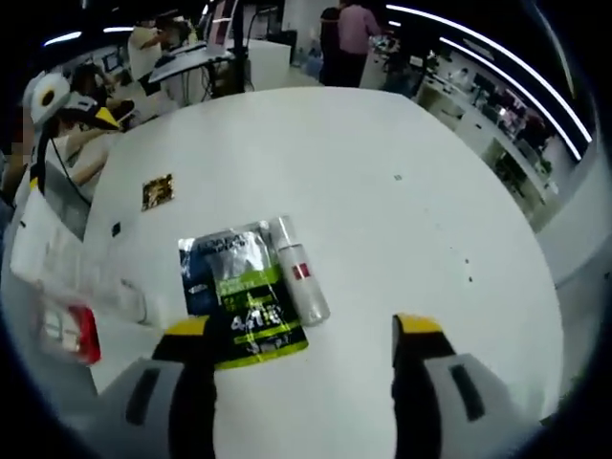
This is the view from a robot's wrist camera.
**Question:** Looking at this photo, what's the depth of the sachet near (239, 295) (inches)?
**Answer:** Looking through the camera, the sachet near (239, 295) is about 7.8 inches away.

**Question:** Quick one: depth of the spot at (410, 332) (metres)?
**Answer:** The spot at (410, 332) lies at roughly 0.083 metres from the camera.

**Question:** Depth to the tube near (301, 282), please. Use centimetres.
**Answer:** The estimated depth of the tube near (301, 282) from the camera is 18.9 centimetres.

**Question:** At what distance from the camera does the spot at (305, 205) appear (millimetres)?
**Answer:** Looking through the camera, the spot at (305, 205) is about 276 millimetres away.

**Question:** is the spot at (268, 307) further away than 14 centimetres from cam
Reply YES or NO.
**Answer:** YES.

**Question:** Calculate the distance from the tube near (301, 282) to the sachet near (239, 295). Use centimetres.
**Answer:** A string stretched from the tube near (301, 282) to the sachet near (239, 295) would measure 7.0 centimetres.

